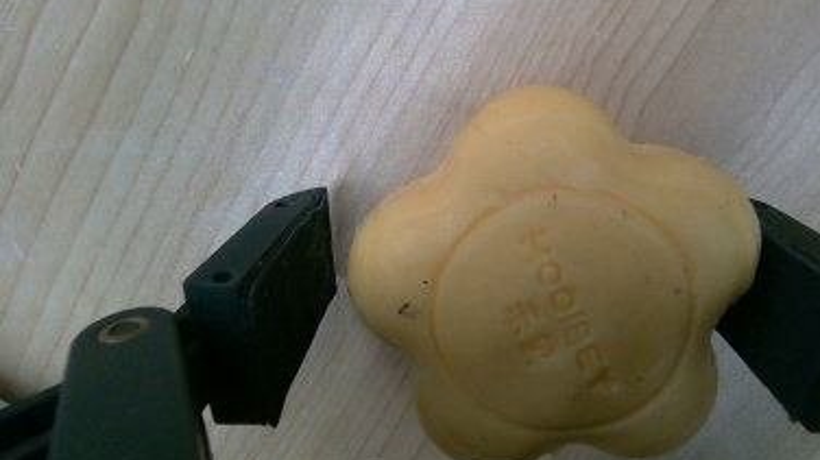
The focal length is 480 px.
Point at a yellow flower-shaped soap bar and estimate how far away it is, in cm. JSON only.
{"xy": [552, 264], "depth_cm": 6.1}
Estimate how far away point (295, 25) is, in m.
0.098
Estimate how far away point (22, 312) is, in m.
0.115
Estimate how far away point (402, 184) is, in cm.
10.3
